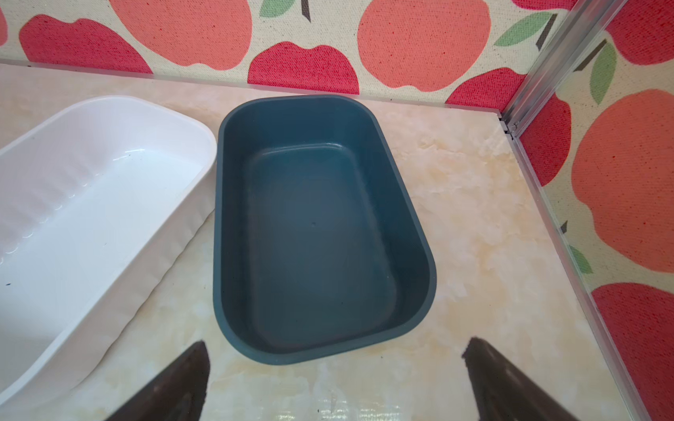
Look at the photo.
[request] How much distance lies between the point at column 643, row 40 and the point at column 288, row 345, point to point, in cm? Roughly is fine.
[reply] Best guess: 47 cm.
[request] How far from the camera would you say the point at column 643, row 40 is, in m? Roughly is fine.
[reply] Depth: 0.29 m.
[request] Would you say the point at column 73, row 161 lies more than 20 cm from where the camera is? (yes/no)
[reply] yes
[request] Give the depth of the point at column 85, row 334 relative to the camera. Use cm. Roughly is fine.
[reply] 17 cm from the camera.
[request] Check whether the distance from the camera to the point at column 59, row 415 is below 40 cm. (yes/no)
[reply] yes
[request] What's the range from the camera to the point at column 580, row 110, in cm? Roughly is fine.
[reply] Maybe 36 cm.
